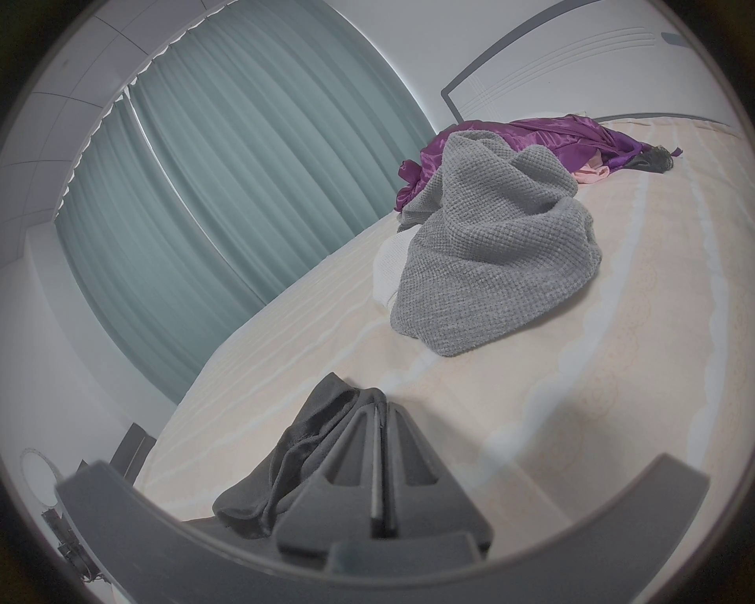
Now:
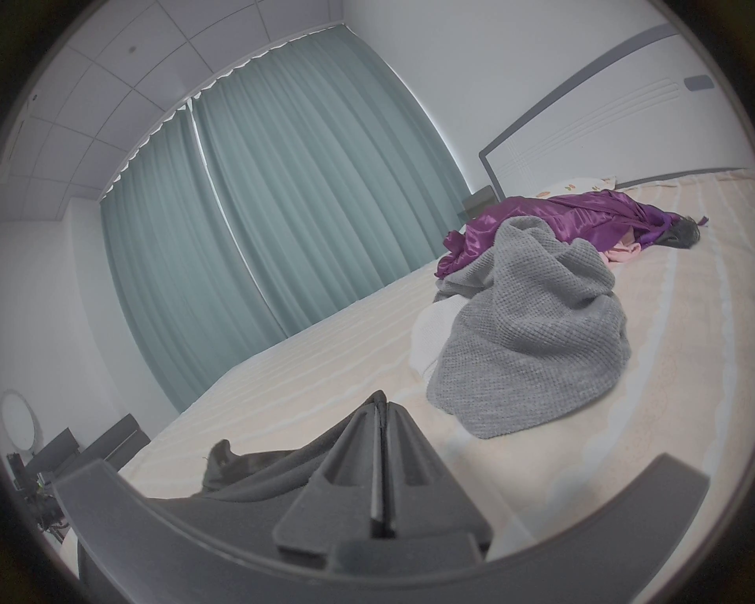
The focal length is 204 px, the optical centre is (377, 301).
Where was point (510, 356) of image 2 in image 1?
[467, 266]
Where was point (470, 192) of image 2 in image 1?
[434, 133]
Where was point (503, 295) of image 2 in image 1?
[452, 203]
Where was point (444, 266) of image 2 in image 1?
[402, 198]
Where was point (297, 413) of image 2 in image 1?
[275, 369]
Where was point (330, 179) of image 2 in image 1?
[284, 135]
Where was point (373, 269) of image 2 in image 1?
[342, 223]
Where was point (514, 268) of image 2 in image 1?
[462, 175]
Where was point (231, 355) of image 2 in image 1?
[215, 336]
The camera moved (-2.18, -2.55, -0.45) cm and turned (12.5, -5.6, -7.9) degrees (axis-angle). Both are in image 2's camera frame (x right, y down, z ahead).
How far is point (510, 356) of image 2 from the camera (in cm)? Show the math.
In image 1: (467, 266)
Lens distortion: too large to triangulate
Estimated depth ≈ 12.4 cm
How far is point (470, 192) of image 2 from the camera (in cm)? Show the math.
In image 1: (434, 133)
Lens distortion: too large to triangulate
Estimated depth ≈ 134.5 cm
